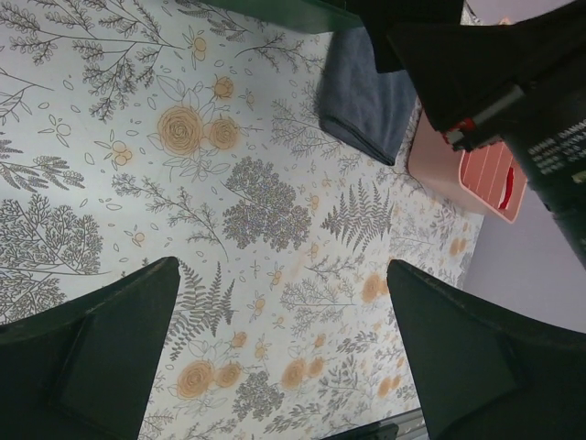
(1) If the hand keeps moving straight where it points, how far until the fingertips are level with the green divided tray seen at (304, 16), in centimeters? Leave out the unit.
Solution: 24.3
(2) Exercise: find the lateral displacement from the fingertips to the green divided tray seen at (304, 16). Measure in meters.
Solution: right 0.015
